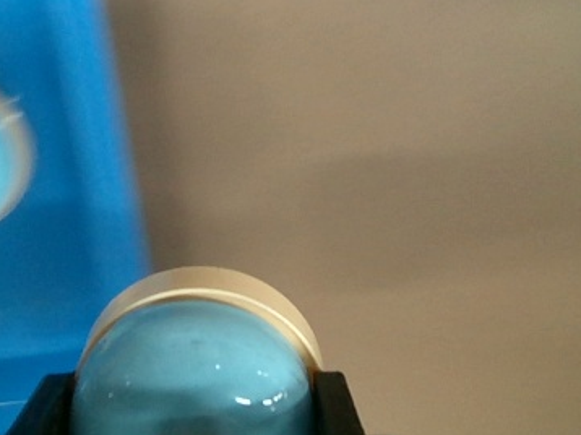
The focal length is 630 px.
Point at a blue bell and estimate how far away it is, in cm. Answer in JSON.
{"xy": [193, 411], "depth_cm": 12.7}
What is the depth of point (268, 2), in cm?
24.4
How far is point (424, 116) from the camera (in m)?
0.262
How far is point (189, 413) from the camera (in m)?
0.127
